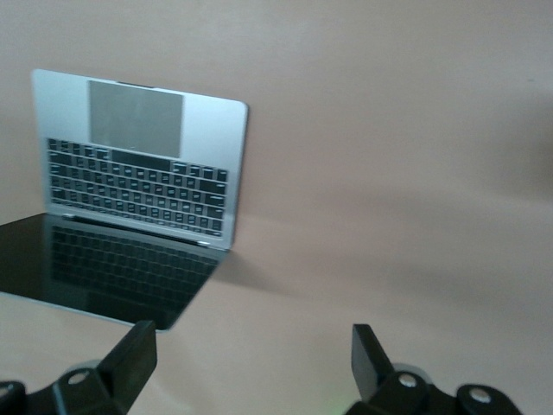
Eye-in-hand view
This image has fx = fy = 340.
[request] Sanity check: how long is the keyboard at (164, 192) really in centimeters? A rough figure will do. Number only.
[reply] 27
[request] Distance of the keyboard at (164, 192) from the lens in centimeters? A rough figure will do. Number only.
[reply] 48
